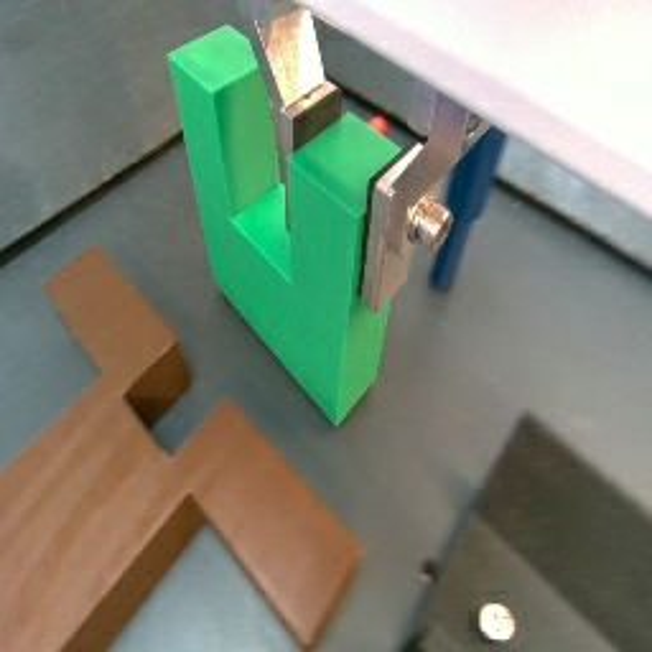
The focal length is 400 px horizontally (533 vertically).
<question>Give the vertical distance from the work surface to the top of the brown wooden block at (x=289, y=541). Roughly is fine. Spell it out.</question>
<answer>Thirty millimetres</answer>
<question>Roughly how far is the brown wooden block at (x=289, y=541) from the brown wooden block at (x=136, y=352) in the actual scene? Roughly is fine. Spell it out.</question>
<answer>Ninety-four millimetres</answer>
